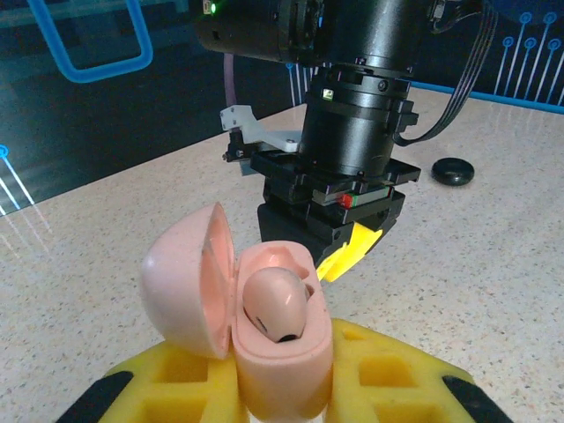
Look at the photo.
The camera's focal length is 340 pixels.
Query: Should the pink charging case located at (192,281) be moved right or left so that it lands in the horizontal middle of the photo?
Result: right
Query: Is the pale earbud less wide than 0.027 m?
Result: yes
